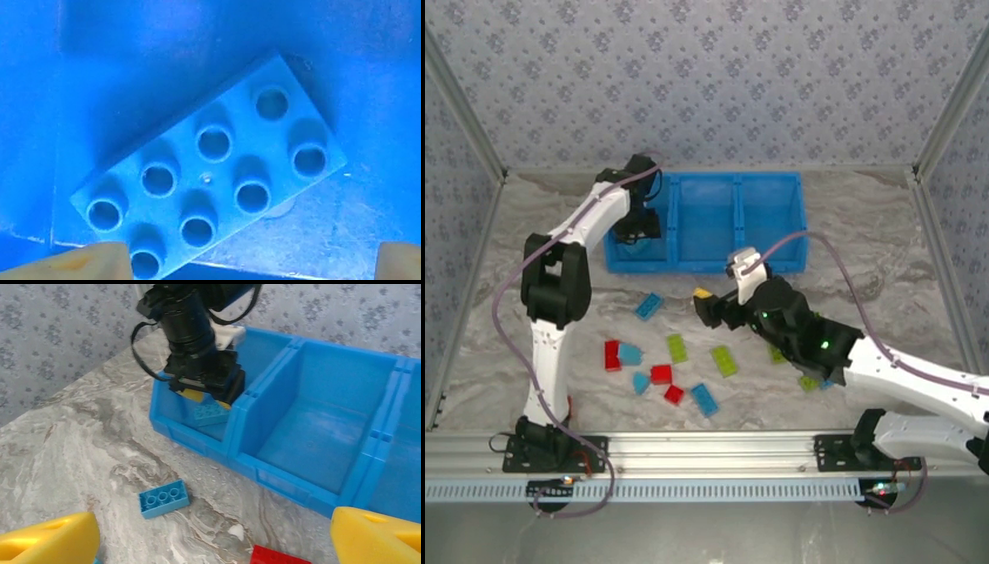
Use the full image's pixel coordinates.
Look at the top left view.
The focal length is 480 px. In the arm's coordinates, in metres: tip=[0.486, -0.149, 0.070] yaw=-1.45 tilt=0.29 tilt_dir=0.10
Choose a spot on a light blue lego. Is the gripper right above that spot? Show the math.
Light blue lego: at (209, 169)
Where the gripper would land: (252, 220)
Offset right in the picture ≈ -0.009 m
Offset up in the picture ≈ 0.013 m
Picture right, in the arm's axes = (cos(yaw), sin(yaw)) = (cos(-1.45), sin(-1.45)) = (0.121, -0.993)
Picture up, in the arm's axes = (-sin(yaw), cos(yaw)) = (0.993, 0.121)
Move = offset right × picture right + offset up × picture up = -0.009 × (0.121, -0.993) + 0.013 × (0.993, 0.121) = (0.012, 0.011) m
Goal = tip + move = (0.486, -0.149) + (0.012, 0.011) = (0.498, -0.138) m
Distance to move = √(0.012² + 0.011²) = 0.016 m
Lined up (within 0.02 m)? 0.016 < 0.02, so yes
